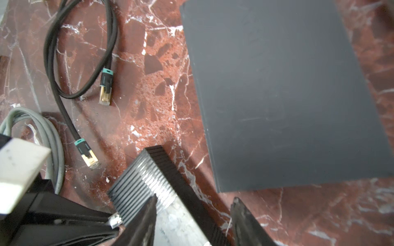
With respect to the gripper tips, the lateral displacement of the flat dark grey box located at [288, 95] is 67 mm to the right.
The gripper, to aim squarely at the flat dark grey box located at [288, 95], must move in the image up.
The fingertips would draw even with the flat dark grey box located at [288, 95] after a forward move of 30 mm.
